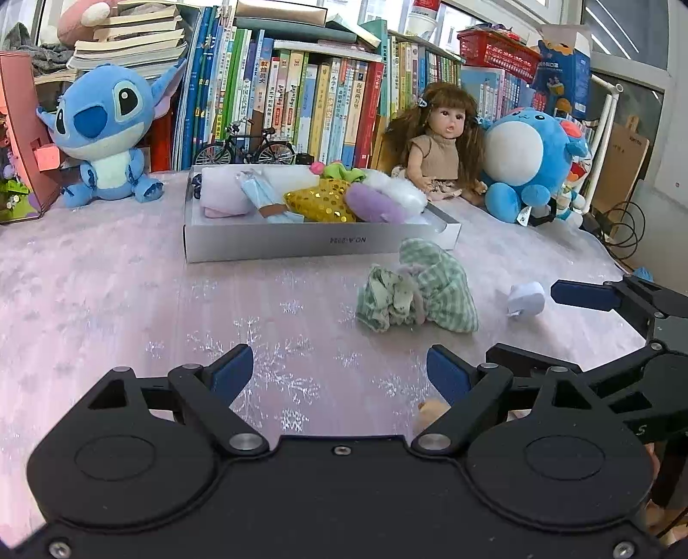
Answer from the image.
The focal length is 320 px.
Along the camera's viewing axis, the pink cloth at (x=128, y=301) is 20.4 cm out.
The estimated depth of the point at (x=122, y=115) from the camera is 28.3 cm.
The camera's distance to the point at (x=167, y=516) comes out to 3.4 cm.
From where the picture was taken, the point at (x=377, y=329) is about 23.1 cm away.
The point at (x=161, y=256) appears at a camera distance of 26.1 cm.
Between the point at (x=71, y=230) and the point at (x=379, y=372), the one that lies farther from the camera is the point at (x=71, y=230).
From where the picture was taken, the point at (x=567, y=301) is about 20.6 cm away.
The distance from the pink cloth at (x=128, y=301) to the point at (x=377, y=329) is 19.0 cm.
